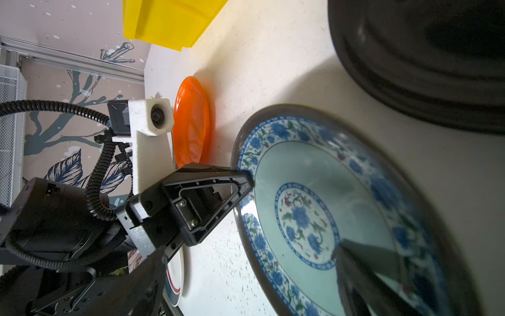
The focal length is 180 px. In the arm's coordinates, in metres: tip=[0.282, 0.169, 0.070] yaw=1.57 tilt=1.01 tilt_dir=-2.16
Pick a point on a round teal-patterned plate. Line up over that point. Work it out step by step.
Round teal-patterned plate: pixel (327, 219)
Going straight down, the gripper lands at: (304, 236)
Gap right in the image ~ 0.019 m
Gap up in the image ~ 0.016 m
Image right, in the arm's axes = (cos(yaw), sin(yaw)) = (cos(1.57), sin(1.57)) = (0.001, 1.000)
Image up, in the arm's axes = (-sin(yaw), cos(yaw)) = (-1.000, 0.001)
Move = gap right * image right + gap up * image up = 0.019 * (0.001, 1.000) + 0.016 * (-1.000, 0.001) = (-0.016, 0.019) m
Target = tip + move = (0.282, 0.169) + (-0.016, 0.019) = (0.266, 0.188) m
Length of the move = sqrt((-0.016)**2 + 0.019**2) = 0.025 m
Already lined up (within 0.02 m)? 0.025 >= 0.02, so no
